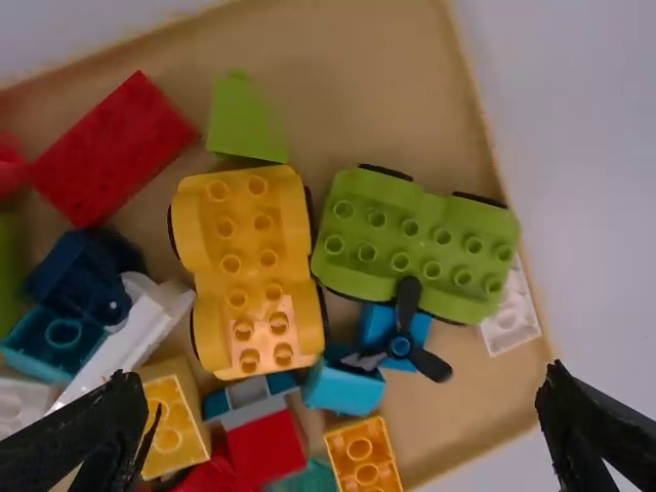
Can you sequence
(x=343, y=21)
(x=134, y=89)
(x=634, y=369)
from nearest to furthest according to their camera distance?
1. (x=134, y=89)
2. (x=343, y=21)
3. (x=634, y=369)

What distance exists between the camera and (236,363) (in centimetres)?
18.5

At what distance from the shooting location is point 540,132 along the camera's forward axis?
0.703ft

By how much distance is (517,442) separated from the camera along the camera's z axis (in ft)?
0.818

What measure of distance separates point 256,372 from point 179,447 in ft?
0.168

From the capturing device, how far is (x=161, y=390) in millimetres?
183

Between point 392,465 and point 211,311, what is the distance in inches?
5.02

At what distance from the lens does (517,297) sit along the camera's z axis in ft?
0.706

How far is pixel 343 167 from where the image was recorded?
199mm

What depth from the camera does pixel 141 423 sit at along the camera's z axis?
3.66 inches

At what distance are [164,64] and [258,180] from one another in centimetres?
7.2

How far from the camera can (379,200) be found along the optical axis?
18.1 centimetres

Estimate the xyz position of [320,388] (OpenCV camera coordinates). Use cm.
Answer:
(-0.8, 6.5, 18.6)

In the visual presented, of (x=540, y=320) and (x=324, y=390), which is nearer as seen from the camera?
(x=324, y=390)

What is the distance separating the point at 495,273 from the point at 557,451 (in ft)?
0.375

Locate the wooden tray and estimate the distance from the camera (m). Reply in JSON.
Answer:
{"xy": [359, 62], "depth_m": 0.191}

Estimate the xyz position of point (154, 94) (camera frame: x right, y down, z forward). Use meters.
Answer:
(-0.075, -0.064, 0.163)

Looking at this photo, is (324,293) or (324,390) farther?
(324,293)
